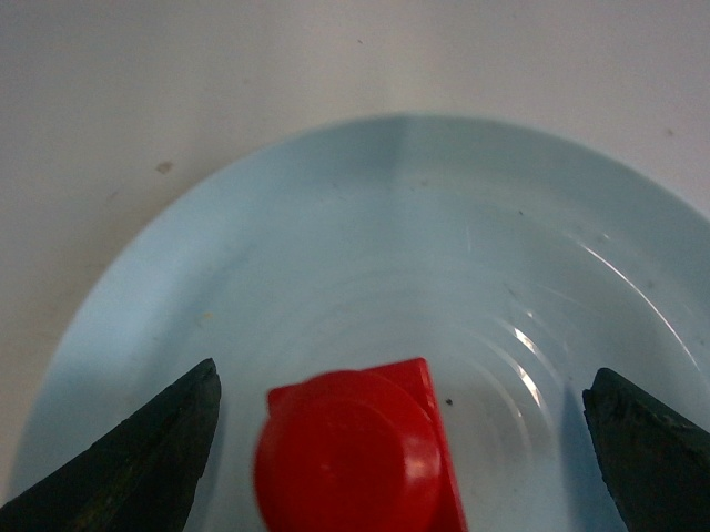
How far does the red brick sit to either side of the jaws in cm? Just the number. Use signs: + is right.
Answer:
-1.0
What is the distance between the camera and the red brick in cm? Just the number.
Answer:
6.8
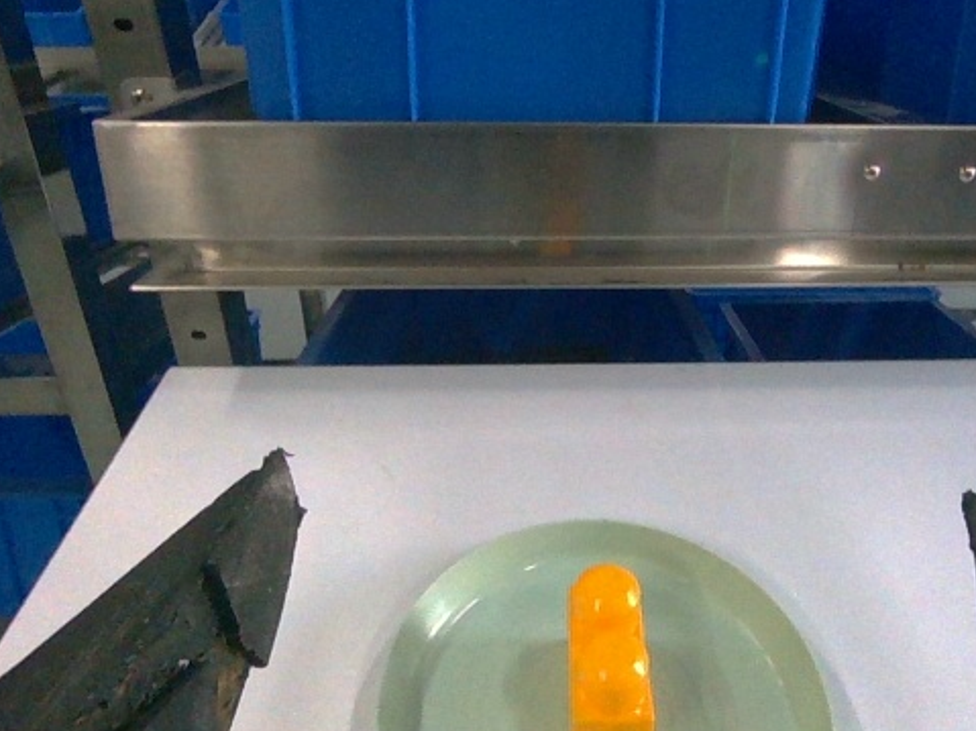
What is the distance between the camera and the yellow block in cm? Just the number.
Answer:
29.9
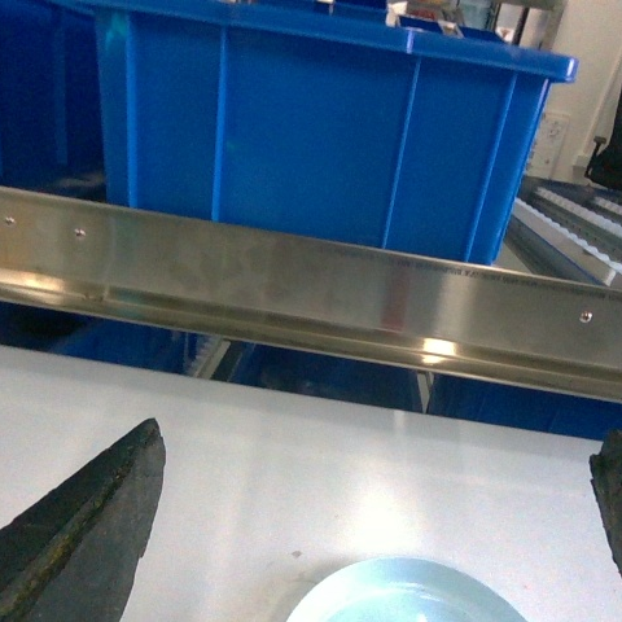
What is the distance between the camera and the blue plate near (395, 595) in cm? Just the number.
Answer:
34.9
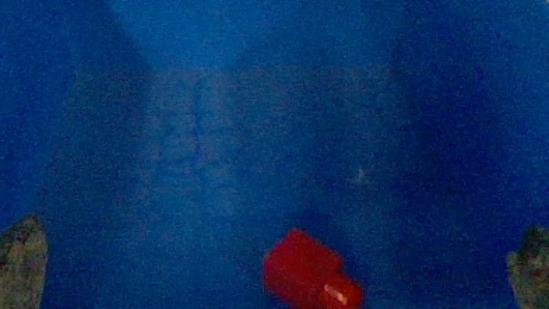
What is the distance between the camera and the red block near (313, 276) in cm? Just the number.
Answer:
32.8
